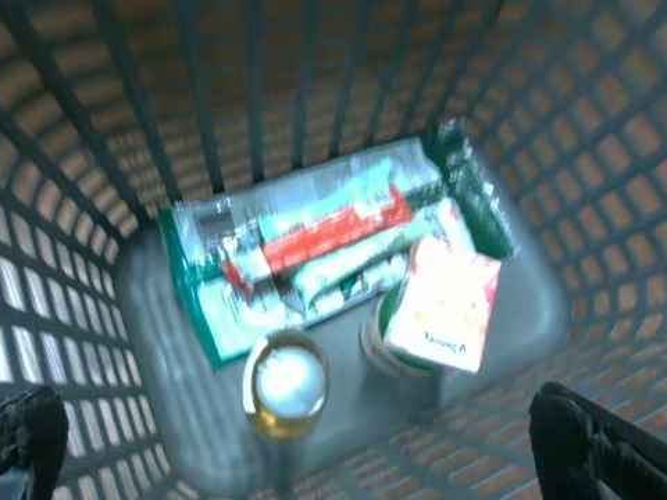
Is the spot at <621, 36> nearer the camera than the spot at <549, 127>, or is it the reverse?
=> The spot at <621, 36>
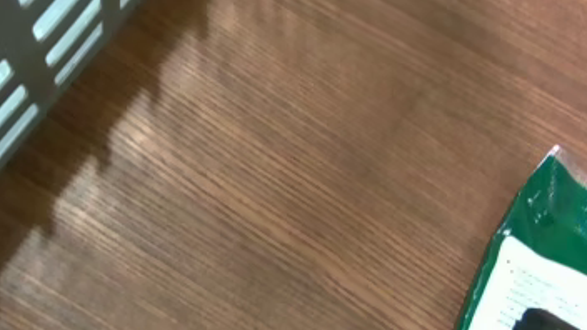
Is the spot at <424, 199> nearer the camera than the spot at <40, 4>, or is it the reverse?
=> The spot at <40, 4>
